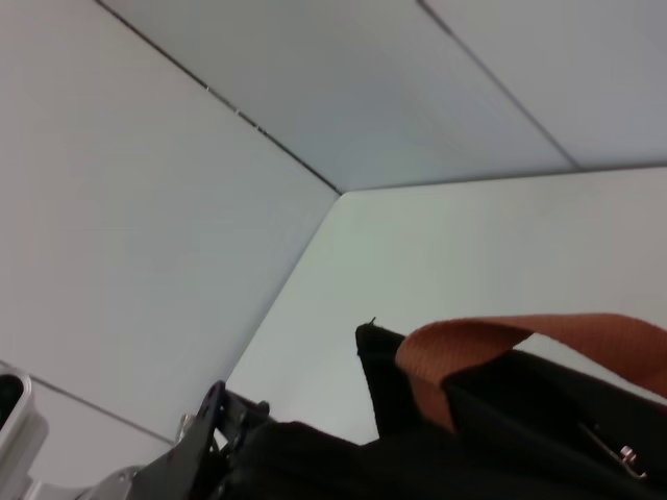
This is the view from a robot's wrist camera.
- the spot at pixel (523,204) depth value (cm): 58.2
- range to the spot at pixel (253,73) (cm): 67.6
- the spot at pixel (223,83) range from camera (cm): 73.5
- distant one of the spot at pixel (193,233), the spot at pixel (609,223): spot at pixel (193,233)
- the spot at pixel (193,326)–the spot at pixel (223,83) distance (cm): 31.1
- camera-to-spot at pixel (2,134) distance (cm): 69.0
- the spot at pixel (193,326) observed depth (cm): 82.3
